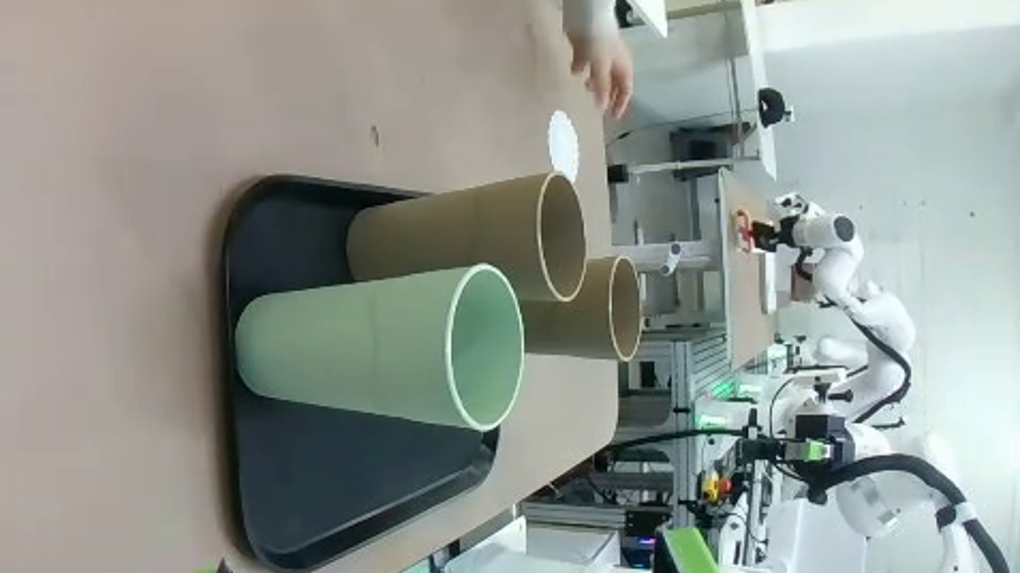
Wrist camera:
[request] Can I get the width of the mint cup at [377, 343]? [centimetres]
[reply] 7.3 cm
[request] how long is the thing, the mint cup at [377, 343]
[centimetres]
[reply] 17.2 cm
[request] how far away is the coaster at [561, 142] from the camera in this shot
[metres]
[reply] 0.950 m
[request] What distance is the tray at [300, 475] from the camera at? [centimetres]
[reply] 50.4 cm
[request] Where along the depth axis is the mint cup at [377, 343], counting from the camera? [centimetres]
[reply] 39.4 cm
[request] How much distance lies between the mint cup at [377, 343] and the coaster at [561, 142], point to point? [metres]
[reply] 0.620 m
